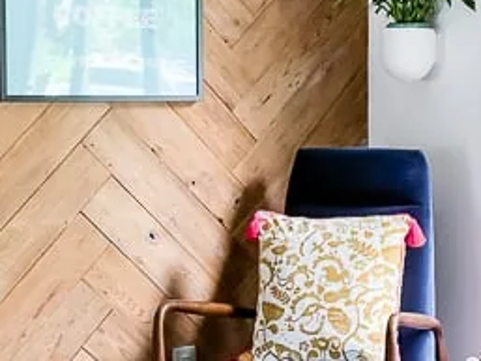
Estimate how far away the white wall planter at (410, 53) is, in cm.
403.5
